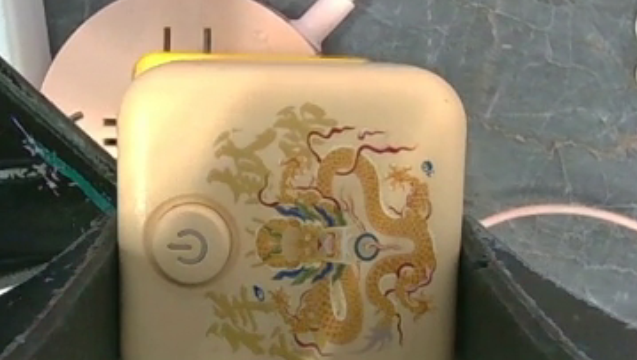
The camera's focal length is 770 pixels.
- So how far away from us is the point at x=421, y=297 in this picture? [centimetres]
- ~12.3 centimetres
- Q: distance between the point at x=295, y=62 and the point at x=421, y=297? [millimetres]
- ~42 millimetres
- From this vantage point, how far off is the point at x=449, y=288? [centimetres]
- ~12.3 centimetres
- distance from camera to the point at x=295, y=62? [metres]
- ~0.123 metres
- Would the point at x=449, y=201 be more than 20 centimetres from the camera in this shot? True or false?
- False
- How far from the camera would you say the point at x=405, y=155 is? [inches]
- ~4.8 inches
